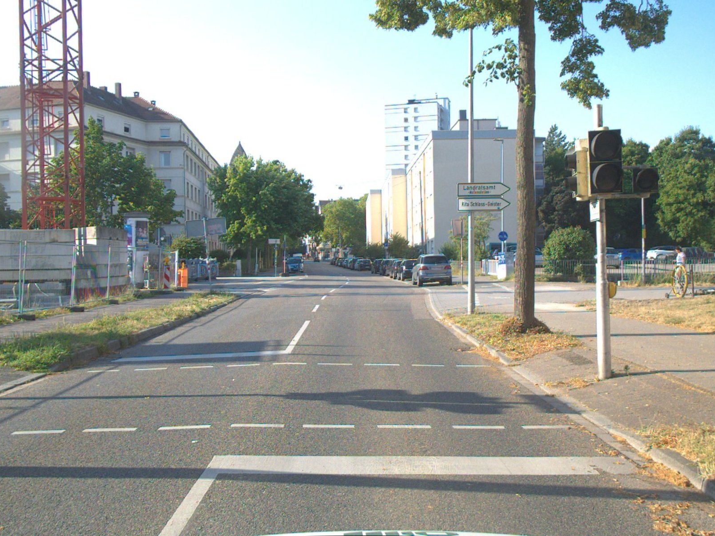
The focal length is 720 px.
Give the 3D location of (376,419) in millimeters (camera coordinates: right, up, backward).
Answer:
(193, -1431, -7163)

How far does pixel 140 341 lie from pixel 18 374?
4.75 m

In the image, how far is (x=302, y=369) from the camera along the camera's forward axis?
10.3m

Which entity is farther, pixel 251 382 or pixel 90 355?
pixel 90 355

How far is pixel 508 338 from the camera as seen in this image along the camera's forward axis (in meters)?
12.5

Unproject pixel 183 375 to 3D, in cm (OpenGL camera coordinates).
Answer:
(-242, -143, -1005)

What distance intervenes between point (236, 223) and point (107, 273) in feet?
118

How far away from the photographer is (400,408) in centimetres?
762

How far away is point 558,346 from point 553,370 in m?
1.83

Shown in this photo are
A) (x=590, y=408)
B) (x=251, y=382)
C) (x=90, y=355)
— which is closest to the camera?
(x=590, y=408)

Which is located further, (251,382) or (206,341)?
(206,341)

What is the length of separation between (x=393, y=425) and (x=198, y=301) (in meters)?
20.0

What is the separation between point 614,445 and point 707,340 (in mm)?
6238

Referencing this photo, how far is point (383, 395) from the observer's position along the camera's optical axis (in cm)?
829

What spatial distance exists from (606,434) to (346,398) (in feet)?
9.66

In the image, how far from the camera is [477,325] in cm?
1536

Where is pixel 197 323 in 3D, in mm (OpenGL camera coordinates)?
(-4121, -1367, -18599)

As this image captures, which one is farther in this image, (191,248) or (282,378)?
(191,248)

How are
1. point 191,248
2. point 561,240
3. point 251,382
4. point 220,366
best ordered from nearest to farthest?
point 251,382 → point 220,366 → point 561,240 → point 191,248

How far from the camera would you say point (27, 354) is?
453 inches

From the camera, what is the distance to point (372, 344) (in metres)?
13.3

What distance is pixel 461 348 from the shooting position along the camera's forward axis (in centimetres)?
1286

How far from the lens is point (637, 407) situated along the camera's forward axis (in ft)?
24.3
